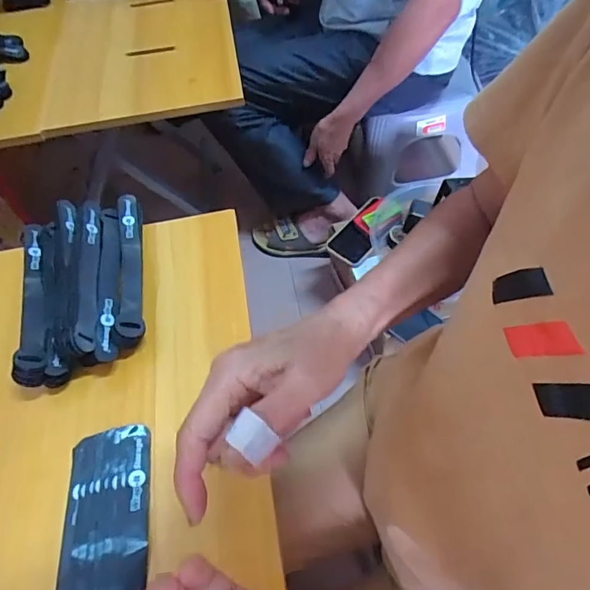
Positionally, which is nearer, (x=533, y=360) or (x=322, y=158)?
(x=533, y=360)

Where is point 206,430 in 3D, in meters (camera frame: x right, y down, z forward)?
(-0.045, 0.068, 0.244)

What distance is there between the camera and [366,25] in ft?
2.57

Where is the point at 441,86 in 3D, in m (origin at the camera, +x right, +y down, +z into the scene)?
(0.294, -0.419, 0.893)

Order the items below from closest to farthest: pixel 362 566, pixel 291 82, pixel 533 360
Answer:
pixel 533 360, pixel 362 566, pixel 291 82

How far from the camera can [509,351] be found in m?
0.24

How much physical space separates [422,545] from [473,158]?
88.6cm

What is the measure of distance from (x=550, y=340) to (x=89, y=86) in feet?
3.68

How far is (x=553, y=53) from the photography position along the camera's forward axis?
233mm

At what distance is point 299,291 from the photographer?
1090mm

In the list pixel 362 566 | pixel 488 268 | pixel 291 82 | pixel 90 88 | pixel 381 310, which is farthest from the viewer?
pixel 90 88

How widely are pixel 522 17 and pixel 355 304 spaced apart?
1358mm

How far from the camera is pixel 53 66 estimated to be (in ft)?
3.17

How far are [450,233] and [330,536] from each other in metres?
0.32

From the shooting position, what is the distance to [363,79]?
2.470ft

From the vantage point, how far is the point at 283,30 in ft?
3.08

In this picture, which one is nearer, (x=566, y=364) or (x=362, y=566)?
(x=566, y=364)

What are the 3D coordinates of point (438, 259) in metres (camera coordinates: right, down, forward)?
(0.107, -0.028, 0.343)

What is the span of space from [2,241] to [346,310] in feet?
3.07

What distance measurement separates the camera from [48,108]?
1057mm

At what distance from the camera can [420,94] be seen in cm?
89.1

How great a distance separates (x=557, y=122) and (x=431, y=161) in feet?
3.83

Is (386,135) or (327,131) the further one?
(386,135)
